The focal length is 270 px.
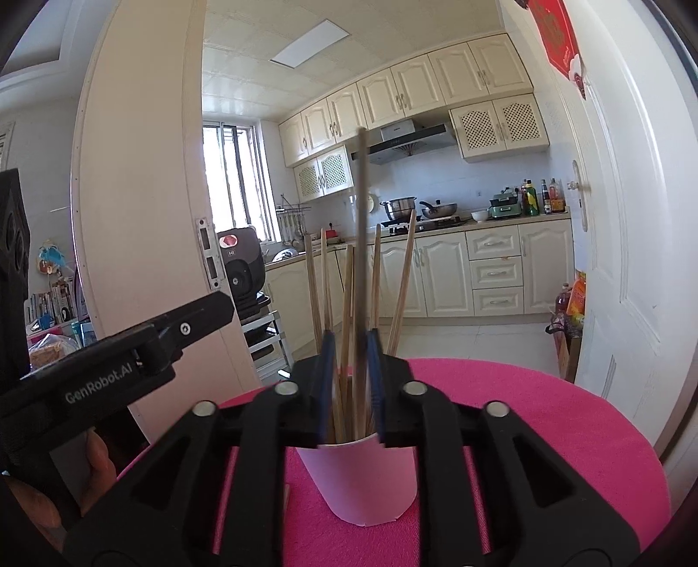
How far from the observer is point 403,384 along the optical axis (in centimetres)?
7.9

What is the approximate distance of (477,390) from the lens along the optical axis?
277mm

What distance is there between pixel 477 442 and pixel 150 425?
512mm

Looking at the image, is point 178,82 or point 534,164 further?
point 534,164

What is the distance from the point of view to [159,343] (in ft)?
0.221

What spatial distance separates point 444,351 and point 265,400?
183.1 centimetres

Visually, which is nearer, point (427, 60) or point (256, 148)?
point (427, 60)

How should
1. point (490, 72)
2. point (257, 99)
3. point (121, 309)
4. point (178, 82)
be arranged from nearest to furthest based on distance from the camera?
point (121, 309), point (178, 82), point (490, 72), point (257, 99)

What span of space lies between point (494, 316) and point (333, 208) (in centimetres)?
204.3

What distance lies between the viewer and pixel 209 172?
2250 mm

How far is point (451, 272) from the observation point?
1969mm

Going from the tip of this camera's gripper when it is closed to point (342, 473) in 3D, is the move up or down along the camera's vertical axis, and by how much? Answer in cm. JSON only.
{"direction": "down", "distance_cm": 8.4}

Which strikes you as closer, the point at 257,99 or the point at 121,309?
the point at 121,309

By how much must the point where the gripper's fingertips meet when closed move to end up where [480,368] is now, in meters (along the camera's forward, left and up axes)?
(0.190, -0.177, -0.099)

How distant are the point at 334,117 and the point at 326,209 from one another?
1072 mm

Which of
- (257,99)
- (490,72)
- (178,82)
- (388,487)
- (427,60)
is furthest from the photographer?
(257,99)

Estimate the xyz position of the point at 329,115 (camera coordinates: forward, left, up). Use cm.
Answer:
(235.6, 20.9, 153.0)

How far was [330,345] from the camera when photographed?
0.105m

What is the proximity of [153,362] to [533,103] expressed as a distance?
94.36 inches

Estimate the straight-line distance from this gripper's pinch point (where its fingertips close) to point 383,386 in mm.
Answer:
51

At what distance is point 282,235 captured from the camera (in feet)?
8.960

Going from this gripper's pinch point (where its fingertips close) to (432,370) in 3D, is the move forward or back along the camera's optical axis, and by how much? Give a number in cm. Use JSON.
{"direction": "forward", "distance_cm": 22.3}

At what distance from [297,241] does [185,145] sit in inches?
96.68

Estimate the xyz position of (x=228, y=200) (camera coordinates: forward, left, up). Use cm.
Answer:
(241.4, 120.0, 68.0)

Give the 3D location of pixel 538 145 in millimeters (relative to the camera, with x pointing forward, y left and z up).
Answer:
(1512, -1437, 949)

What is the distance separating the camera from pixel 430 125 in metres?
2.107

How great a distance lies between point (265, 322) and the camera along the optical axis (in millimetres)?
977
